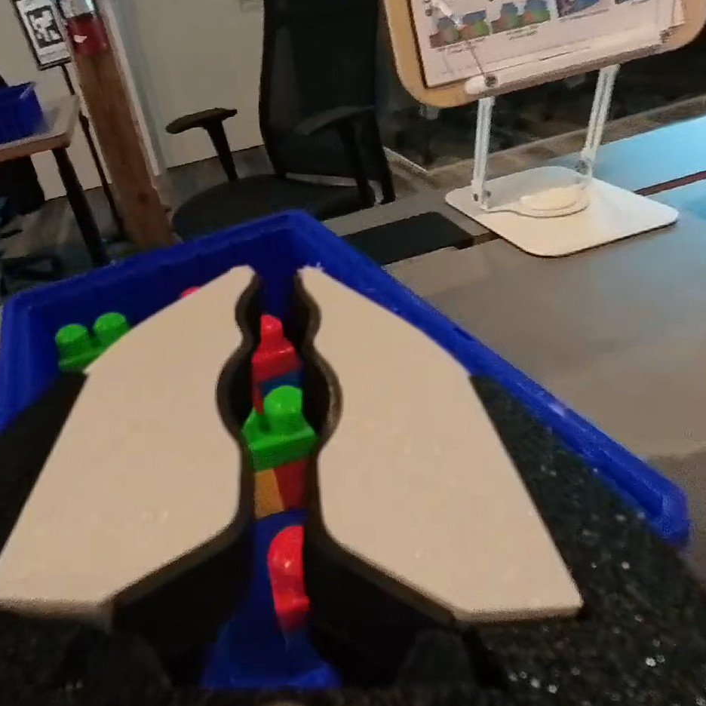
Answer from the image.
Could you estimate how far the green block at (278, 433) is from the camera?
36.1 cm

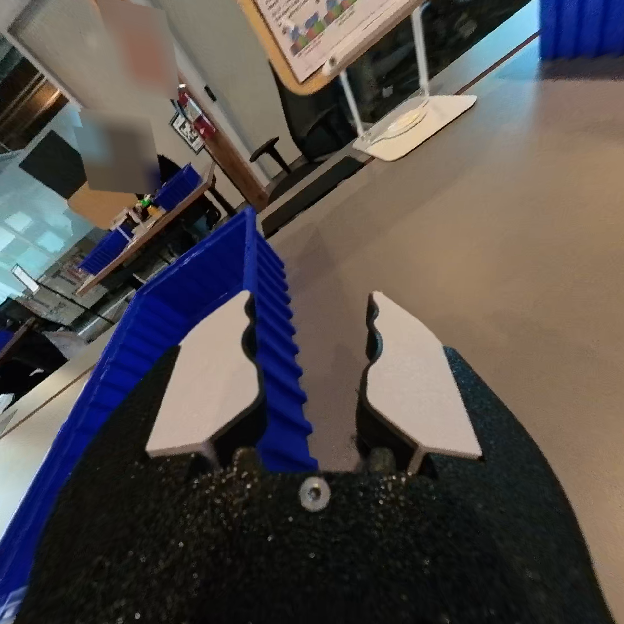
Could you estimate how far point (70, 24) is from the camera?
246.9 cm

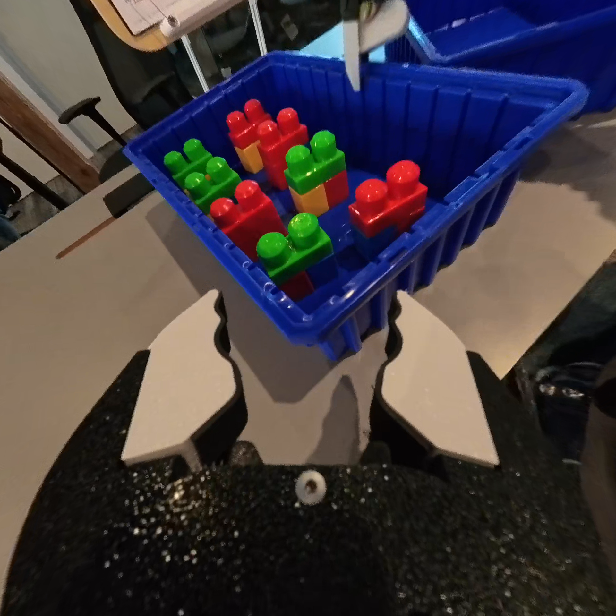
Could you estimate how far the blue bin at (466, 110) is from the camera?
23.6 cm

